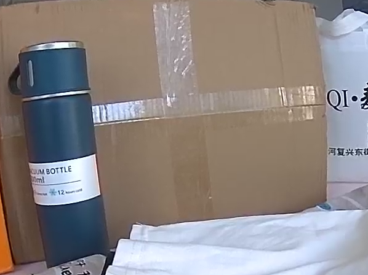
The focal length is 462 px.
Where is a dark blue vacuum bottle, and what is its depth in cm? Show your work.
Location: (61, 149)
Opposite edges: (27, 157), (96, 149)
Span in the image = √((96 − 27)² + (157 − 149)²) = 69 px
Physical span ≈ 6.3 cm
Distance from the camera = focal length × physical span / span in the image = 462 × 6.3 / 69 = 42.2 cm
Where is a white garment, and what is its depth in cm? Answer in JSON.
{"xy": [279, 272], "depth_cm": 30.5}
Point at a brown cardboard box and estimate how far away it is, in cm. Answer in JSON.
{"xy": [205, 119], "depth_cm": 52.7}
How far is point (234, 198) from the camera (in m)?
0.56
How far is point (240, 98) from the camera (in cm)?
54.0
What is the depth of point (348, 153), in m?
0.71
